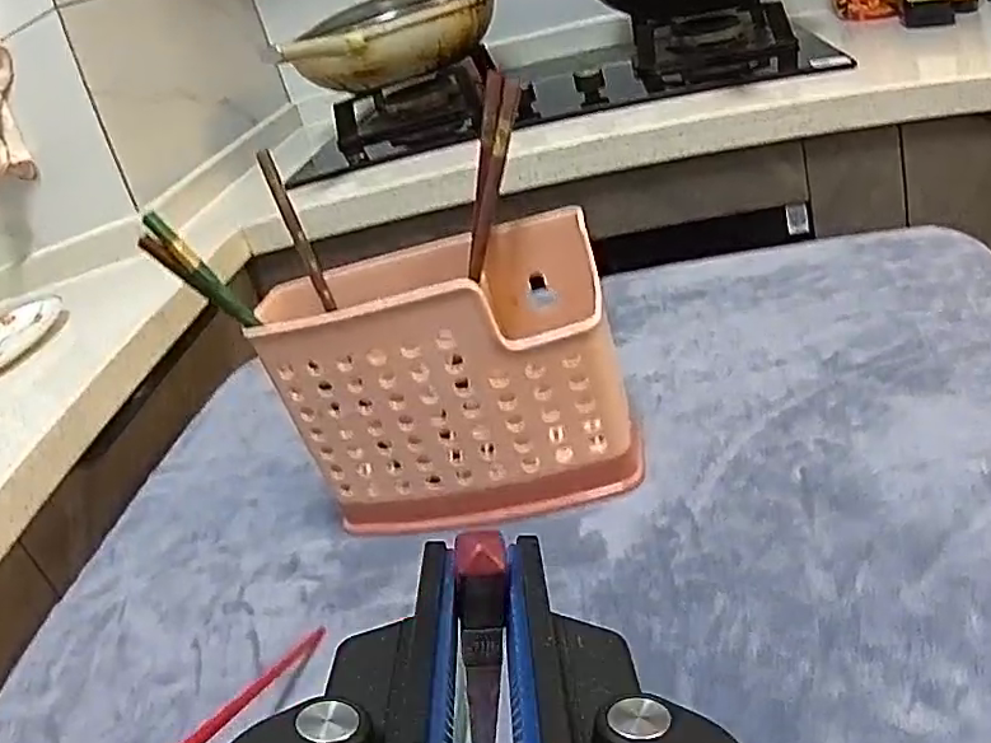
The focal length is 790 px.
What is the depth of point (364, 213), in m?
0.900
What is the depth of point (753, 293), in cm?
56.0
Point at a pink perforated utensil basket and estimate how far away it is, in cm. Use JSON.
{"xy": [447, 398], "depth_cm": 40.4}
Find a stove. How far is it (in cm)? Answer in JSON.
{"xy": [721, 48], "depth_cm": 97.6}
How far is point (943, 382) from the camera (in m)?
0.409
